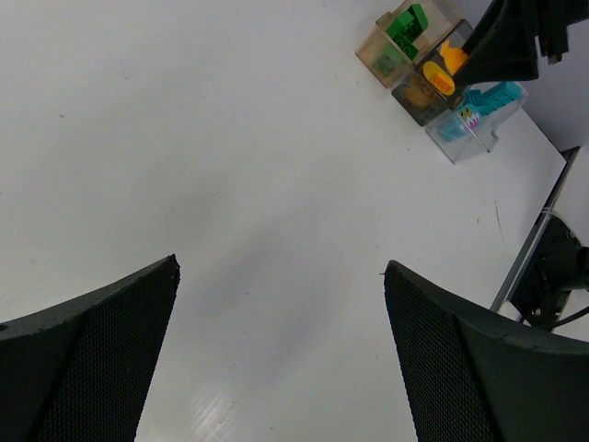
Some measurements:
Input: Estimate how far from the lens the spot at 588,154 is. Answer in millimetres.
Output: 692 millimetres
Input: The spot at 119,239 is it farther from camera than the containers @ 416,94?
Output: no
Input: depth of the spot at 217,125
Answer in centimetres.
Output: 43.3 centimetres
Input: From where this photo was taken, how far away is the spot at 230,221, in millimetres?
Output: 412 millimetres
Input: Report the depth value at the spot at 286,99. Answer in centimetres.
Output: 47.6 centimetres
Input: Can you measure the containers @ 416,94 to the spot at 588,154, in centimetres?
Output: 43.3 centimetres
